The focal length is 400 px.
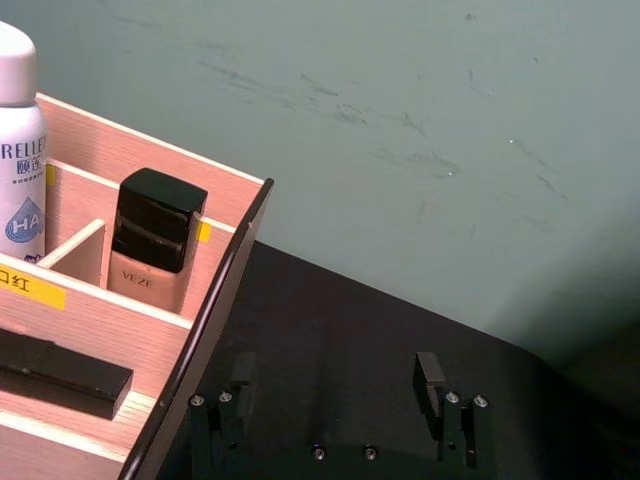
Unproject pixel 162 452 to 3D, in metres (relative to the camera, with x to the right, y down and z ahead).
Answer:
(-0.078, 0.106, 0.195)

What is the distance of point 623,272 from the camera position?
0.435 metres

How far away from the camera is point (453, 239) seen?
1.450ft

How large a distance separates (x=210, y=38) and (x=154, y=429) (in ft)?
1.153

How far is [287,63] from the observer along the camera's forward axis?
376 mm

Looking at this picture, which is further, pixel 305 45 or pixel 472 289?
pixel 472 289

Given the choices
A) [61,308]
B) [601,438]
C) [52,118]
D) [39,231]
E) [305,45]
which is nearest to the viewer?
[61,308]

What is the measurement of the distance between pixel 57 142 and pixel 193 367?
0.621 ft

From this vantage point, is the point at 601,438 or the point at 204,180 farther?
the point at 601,438

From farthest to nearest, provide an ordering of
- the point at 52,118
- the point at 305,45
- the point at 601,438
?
the point at 601,438 > the point at 305,45 > the point at 52,118

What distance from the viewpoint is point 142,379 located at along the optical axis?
0.203 metres

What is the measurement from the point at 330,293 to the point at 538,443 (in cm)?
23.7

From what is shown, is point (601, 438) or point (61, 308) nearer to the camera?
point (61, 308)

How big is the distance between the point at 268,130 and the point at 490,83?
0.716 ft

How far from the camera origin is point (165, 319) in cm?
18.3

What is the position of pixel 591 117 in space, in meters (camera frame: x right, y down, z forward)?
(0.254, -0.114, 0.362)

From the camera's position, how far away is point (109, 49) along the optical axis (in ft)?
1.287

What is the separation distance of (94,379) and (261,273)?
0.743 feet

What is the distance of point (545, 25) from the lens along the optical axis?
332 mm

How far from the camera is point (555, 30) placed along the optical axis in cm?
33.3

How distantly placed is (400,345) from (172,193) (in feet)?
0.916

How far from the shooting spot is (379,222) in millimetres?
444

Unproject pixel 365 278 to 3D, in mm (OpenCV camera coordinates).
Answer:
(58, 47, 481)
